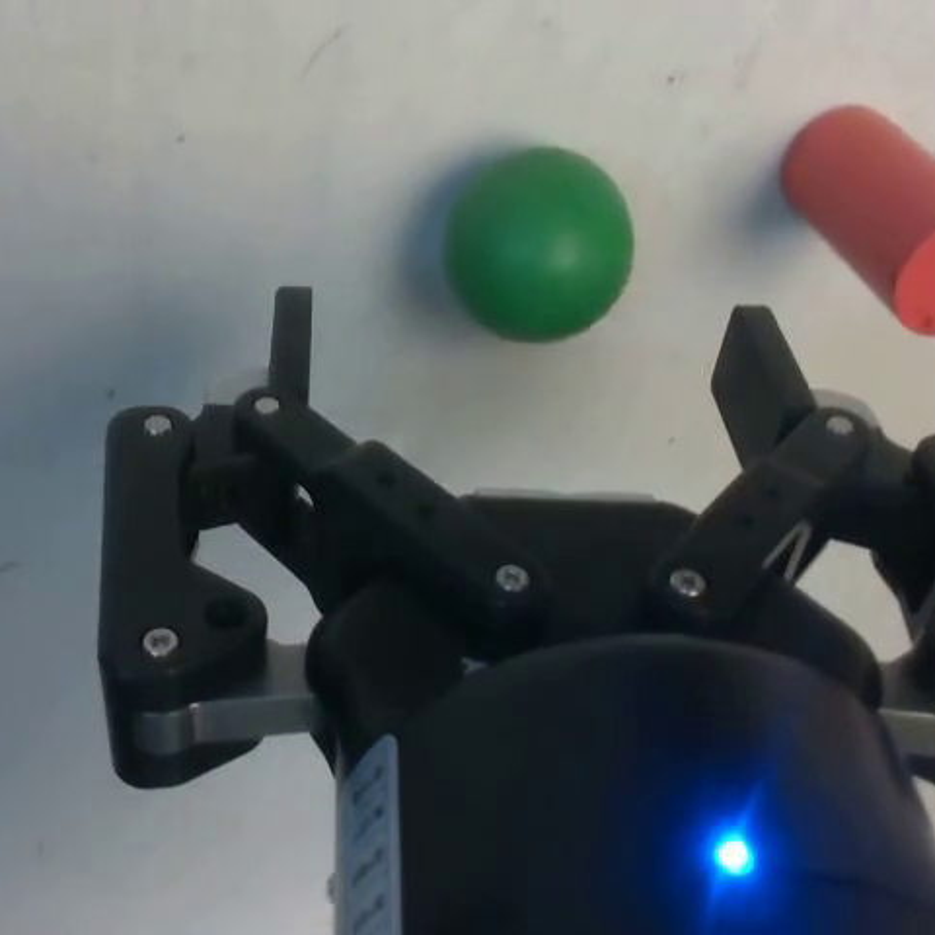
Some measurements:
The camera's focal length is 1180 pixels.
What's the actual width across the green ball @ <538, 244>?
Answer: ~4.3 cm.
The cylinder @ <891, 215> from the green ball @ <538, 244>, distance?
Answer: ~7.5 cm.
